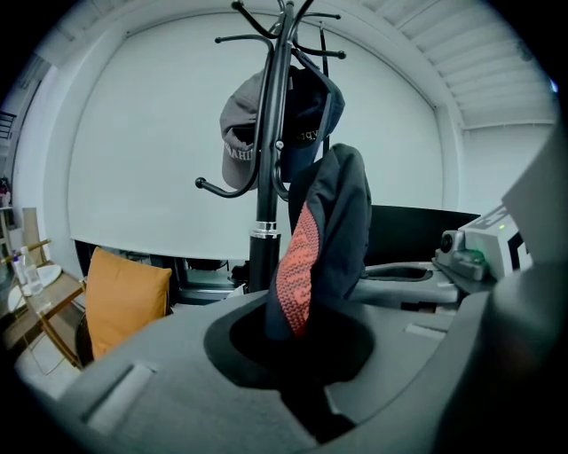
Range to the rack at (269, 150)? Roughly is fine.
7 inches
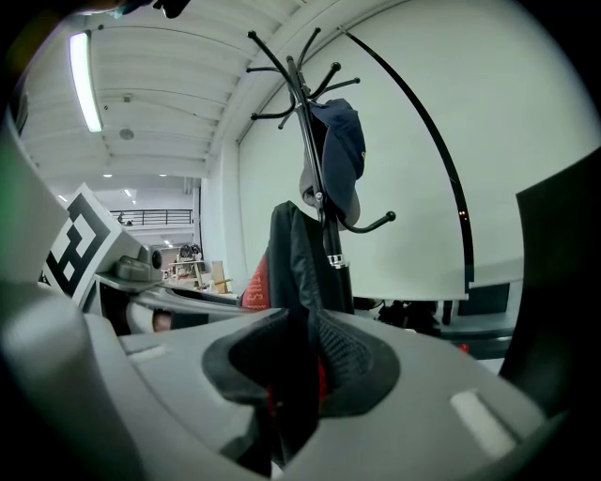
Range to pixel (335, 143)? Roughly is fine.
7 inches
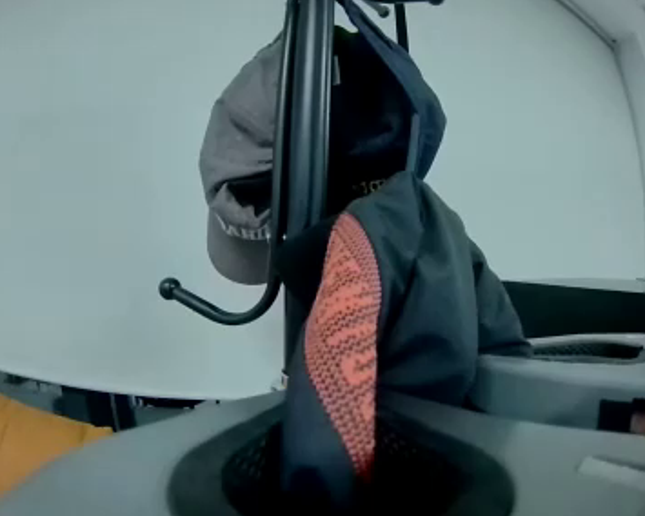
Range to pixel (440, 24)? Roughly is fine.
27 inches
